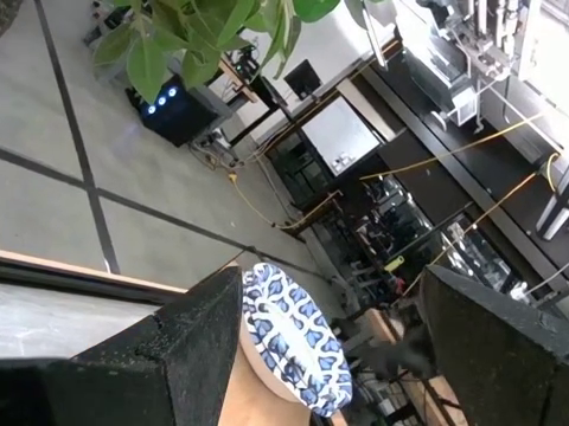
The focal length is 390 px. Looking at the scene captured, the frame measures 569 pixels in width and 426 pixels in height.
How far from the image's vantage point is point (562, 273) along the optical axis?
151.48 inches

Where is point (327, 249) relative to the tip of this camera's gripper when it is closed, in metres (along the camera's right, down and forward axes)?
(0.501, 0.407, 4.417)

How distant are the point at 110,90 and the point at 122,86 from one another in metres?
0.283

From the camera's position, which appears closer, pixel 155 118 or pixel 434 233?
pixel 155 118

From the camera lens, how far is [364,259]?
13.866 feet

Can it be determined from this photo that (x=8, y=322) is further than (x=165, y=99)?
No

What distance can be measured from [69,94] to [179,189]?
3.073ft

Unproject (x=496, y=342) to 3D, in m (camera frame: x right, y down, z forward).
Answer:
(0.040, 0.025, 0.070)

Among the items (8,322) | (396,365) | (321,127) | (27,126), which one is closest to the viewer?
(8,322)

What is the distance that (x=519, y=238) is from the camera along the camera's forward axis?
13.246ft

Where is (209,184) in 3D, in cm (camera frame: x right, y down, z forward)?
(-66.9, -25.9, 346.5)

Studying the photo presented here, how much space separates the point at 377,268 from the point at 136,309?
3.733 meters

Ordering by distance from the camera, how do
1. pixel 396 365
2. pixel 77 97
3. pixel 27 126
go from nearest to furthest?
pixel 396 365
pixel 27 126
pixel 77 97

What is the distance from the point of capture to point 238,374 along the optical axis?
1.206ft

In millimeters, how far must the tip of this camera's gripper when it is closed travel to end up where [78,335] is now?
424

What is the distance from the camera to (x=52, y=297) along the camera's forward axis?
438mm

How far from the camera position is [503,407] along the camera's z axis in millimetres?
69

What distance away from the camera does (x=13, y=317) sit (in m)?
0.387

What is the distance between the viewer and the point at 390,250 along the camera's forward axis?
4.158m

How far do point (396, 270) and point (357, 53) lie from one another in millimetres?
2661

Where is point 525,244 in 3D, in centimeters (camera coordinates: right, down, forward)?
(259.5, 33.7, 400.9)

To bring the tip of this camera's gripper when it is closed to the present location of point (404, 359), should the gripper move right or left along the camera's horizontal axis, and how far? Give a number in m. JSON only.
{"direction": "right", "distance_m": 0.150}

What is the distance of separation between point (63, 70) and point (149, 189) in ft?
3.423

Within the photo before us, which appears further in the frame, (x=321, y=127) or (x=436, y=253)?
(x=321, y=127)

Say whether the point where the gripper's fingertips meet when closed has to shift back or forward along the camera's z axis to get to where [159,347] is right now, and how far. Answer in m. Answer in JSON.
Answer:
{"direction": "back", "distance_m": 0.047}

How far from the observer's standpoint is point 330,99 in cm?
487.1

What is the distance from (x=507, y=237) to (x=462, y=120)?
1435 mm
